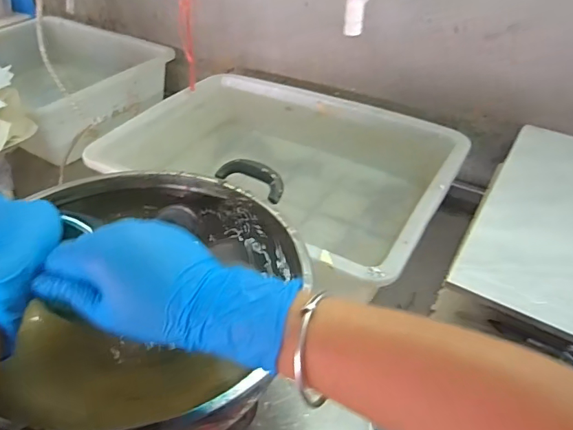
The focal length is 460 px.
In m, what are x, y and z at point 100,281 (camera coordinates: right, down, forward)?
(-0.108, 0.039, 0.256)

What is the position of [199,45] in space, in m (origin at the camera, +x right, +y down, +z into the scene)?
(-0.195, -0.374, 1.011)

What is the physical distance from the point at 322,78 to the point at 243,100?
0.16 meters

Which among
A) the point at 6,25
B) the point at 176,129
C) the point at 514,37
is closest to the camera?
the point at 514,37

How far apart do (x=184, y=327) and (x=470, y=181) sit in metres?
0.74

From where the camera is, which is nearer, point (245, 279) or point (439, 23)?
point (245, 279)

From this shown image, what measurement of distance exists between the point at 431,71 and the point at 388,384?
67.3 cm

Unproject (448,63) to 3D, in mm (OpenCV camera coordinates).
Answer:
(259, -244, 775)

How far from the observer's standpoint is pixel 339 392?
0.24 m

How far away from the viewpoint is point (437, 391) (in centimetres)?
22.8

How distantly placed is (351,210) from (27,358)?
49.5cm

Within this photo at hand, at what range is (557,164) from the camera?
0.68 m

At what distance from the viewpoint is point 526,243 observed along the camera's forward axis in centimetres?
55.4

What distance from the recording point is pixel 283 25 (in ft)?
2.85

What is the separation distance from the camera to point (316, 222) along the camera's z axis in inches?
29.39

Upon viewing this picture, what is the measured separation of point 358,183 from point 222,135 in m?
0.28

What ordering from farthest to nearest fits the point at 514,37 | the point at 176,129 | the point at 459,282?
the point at 176,129
the point at 514,37
the point at 459,282

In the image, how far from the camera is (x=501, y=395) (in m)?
0.22

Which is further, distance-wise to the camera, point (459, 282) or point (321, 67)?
point (321, 67)

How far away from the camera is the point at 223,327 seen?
0.824 ft

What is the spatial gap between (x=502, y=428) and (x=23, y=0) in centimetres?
148.2

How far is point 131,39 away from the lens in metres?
1.09

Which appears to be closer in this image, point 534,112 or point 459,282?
point 459,282
